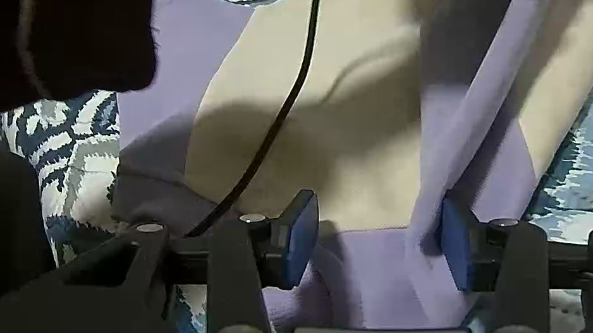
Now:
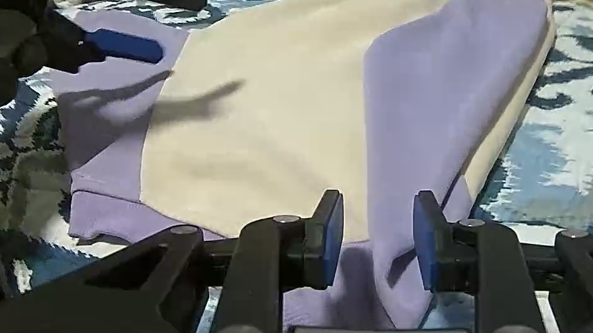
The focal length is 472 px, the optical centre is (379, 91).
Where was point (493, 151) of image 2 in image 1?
[563, 126]
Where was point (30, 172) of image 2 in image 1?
[86, 158]
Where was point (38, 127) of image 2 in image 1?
[97, 113]
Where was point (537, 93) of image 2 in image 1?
out of view
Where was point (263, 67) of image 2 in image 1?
[325, 42]
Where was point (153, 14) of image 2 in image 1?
out of view
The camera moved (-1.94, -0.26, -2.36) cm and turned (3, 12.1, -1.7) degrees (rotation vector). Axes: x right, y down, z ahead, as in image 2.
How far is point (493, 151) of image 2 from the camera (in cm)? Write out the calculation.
Same point in image 1: (563, 126)
Lens distortion: too large to triangulate
Depth ≈ 22.7 cm
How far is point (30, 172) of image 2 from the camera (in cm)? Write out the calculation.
Same point in image 1: (86, 158)
Lens distortion: too large to triangulate
Depth ≈ 23.6 cm
